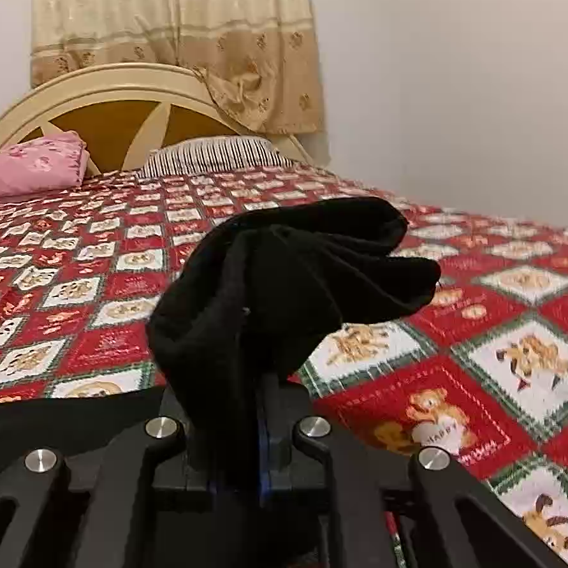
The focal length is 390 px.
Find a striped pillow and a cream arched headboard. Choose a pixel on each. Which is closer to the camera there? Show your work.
Striped pillow: pixel (213, 153), depth ~ 163.3 cm
Cream arched headboard: pixel (129, 111), depth ~ 181.0 cm
Compare the depths: 163.3 < 181.0
Closer to the camera: striped pillow
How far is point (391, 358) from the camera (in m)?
0.229
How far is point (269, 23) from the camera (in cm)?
179.1
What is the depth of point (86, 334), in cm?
38.0
